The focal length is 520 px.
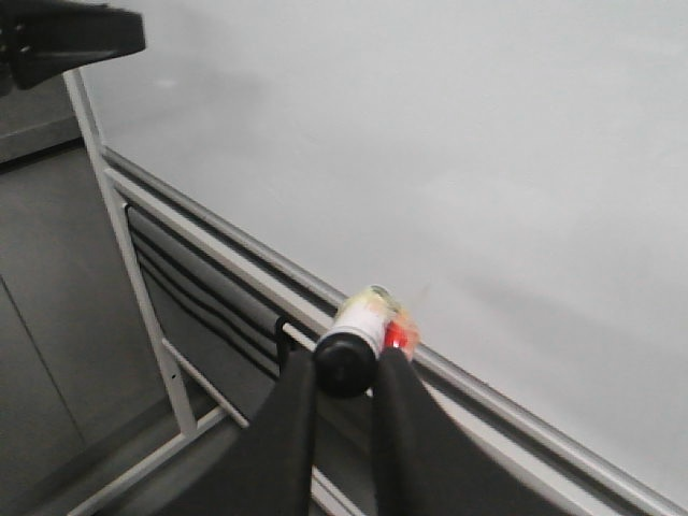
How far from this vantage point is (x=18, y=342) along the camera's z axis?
3.188 ft

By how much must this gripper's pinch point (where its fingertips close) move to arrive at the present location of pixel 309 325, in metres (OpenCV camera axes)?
(-0.042, 0.050, 0.433)

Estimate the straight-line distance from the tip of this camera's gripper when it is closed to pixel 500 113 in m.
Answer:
0.215

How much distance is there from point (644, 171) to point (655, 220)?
25 millimetres

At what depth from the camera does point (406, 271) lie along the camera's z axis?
0.400 meters

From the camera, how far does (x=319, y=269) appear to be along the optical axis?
493 mm

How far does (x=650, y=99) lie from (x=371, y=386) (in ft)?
0.662

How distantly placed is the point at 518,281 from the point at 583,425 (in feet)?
0.342

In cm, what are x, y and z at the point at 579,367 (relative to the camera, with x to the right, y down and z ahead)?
(14.0, 7.3, 32.1)

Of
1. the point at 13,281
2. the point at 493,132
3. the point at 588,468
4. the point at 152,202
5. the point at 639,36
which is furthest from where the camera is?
the point at 13,281

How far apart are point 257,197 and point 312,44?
18.6cm

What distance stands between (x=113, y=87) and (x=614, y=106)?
601mm

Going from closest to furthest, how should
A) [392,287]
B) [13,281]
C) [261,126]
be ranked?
[392,287] → [261,126] → [13,281]

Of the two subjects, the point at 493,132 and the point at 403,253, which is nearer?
the point at 493,132

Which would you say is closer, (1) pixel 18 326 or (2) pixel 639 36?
(2) pixel 639 36

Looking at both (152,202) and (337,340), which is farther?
(152,202)

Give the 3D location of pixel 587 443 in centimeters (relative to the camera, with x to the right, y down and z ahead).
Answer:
(15.5, 12.7, 34.5)

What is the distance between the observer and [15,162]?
2.694 feet

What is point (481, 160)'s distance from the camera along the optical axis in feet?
1.012

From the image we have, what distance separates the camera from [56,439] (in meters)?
1.144

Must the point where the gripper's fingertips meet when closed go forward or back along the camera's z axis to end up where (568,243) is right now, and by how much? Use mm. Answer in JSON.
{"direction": "forward", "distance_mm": 174}

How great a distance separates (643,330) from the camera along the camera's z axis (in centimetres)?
28.1

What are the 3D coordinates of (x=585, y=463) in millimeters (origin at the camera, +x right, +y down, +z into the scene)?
(155, 142, 348)

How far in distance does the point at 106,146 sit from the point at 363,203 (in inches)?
21.17

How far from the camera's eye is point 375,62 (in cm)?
33.4

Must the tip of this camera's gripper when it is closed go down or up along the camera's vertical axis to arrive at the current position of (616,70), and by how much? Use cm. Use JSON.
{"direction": "up", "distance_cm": 11.1}

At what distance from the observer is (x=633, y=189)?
0.253m
